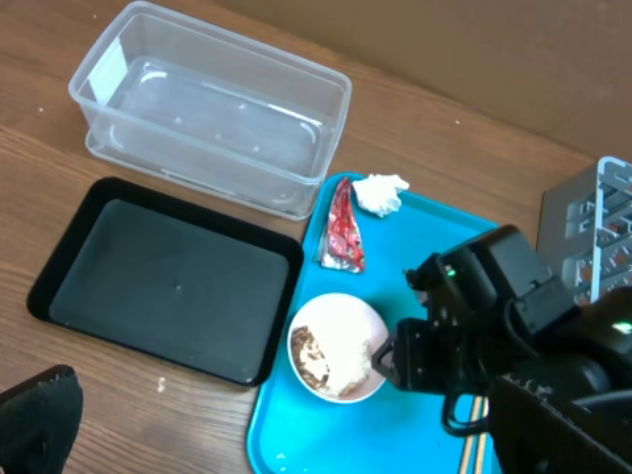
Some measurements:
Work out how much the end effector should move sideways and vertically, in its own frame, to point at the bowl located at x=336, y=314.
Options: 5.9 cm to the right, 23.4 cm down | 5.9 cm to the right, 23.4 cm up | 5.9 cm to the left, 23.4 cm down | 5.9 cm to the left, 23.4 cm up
5.9 cm to the right, 23.4 cm down
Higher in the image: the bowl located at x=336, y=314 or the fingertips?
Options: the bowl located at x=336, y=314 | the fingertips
the bowl located at x=336, y=314
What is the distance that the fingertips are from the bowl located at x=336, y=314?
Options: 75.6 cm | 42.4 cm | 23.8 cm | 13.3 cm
42.4 cm
